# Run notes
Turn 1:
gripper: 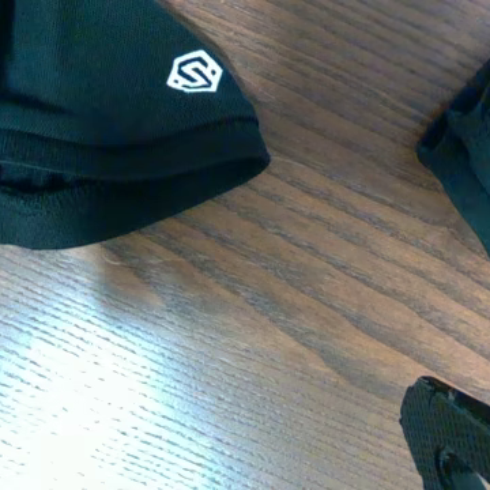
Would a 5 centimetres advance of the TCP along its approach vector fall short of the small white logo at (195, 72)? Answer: yes
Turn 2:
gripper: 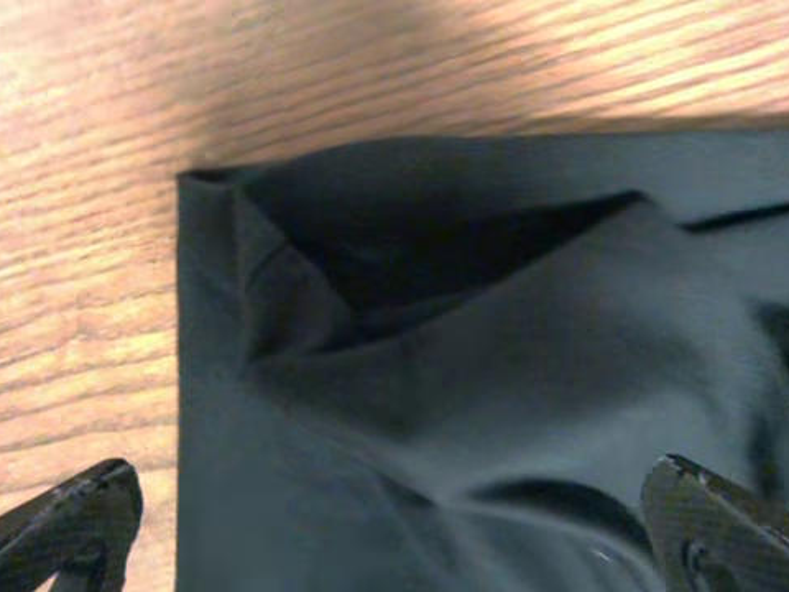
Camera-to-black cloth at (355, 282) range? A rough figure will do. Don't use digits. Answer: eighteen centimetres
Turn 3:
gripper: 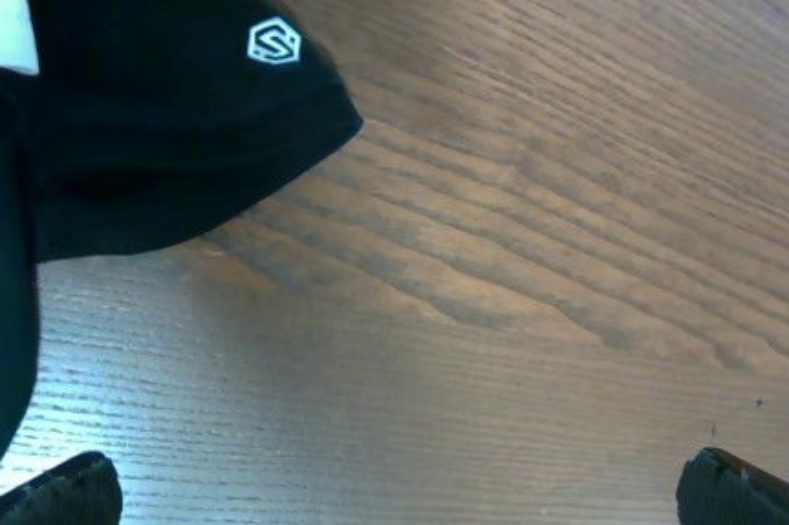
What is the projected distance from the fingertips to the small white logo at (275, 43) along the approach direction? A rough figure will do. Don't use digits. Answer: fourteen centimetres
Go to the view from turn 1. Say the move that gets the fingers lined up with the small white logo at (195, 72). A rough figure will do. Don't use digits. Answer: right: zero centimetres / up: six centimetres
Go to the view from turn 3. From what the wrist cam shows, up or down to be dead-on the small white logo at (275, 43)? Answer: up
